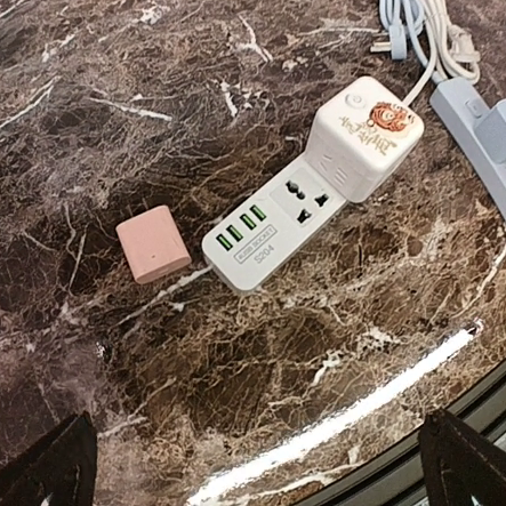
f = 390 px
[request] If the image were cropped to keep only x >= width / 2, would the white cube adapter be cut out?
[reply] No.
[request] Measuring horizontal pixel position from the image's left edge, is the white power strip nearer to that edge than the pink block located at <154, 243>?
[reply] No.
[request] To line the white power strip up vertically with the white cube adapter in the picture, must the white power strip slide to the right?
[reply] Yes.
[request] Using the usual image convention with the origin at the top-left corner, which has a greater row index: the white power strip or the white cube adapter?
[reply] The white power strip.
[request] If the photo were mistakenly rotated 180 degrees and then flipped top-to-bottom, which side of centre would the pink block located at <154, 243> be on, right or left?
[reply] Right.
